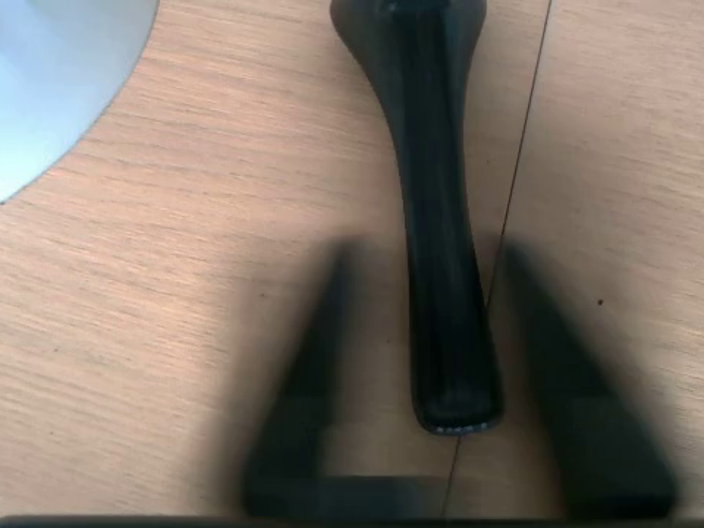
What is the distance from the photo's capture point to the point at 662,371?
0.129 m

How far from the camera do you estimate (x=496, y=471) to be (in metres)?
0.121

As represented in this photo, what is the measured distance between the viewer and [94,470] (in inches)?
5.68

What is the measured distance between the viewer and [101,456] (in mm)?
144

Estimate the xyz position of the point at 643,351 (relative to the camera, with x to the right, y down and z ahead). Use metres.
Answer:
(0.084, 0.025, 0.130)

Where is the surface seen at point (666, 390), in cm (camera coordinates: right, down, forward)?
(9.0, 3.6, 12.9)

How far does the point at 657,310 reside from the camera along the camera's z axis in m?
0.131

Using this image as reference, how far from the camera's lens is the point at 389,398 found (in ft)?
0.431

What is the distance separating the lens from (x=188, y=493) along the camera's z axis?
0.139 meters

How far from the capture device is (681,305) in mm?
131

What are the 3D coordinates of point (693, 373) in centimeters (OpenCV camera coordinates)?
(9.8, 3.1, 12.9)

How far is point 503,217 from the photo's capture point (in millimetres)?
140
